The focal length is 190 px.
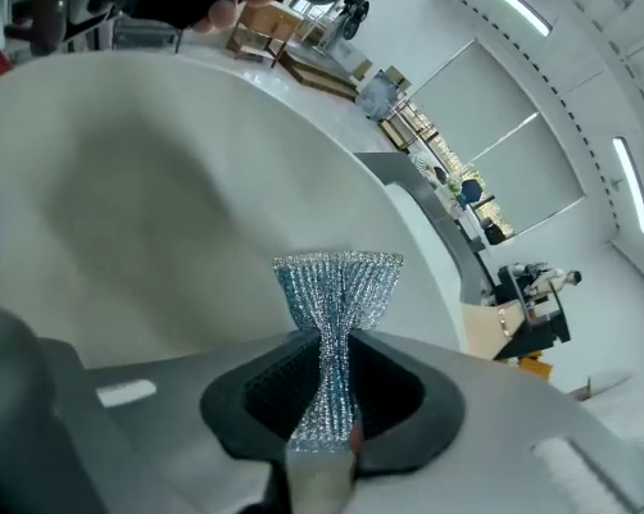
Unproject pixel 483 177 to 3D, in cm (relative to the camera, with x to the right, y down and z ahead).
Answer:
(303.8, -144.4, 277.0)

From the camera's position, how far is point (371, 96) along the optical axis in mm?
2684

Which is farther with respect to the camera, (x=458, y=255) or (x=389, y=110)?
(x=389, y=110)

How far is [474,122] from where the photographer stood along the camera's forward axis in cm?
237.3

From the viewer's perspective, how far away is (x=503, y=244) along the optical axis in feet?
9.464

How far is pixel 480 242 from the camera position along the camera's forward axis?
304.4 cm

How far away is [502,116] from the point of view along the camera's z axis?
1.997m

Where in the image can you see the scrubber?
(336,286)

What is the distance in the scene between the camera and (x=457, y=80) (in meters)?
2.122

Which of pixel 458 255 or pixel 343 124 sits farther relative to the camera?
pixel 343 124

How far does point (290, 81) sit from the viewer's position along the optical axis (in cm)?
199.9

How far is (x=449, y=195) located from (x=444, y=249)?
1517 millimetres

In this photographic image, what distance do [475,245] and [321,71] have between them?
13.687 ft

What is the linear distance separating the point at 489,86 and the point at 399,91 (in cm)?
165.2

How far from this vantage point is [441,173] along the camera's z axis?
287.3 cm

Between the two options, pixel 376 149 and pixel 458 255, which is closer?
pixel 458 255

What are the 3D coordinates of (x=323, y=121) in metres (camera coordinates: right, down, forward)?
(0.002, -1.654, 2.029)

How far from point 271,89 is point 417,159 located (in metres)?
2.468
